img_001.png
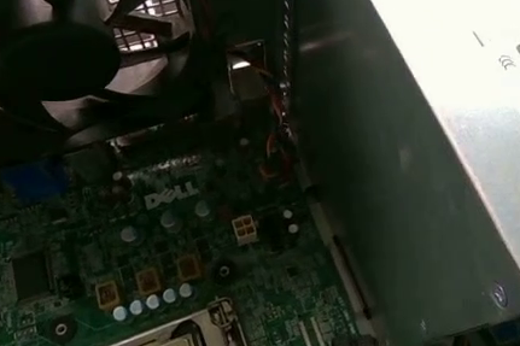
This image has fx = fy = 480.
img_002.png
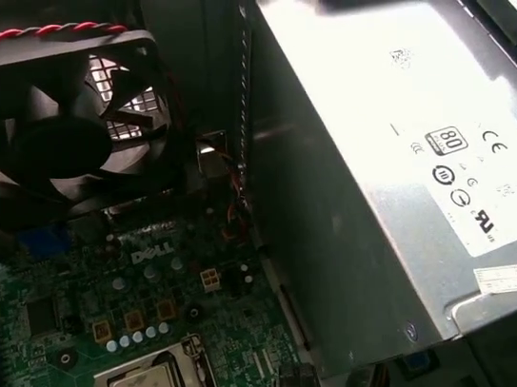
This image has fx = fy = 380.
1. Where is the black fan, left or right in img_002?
left
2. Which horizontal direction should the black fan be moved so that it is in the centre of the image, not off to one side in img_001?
right
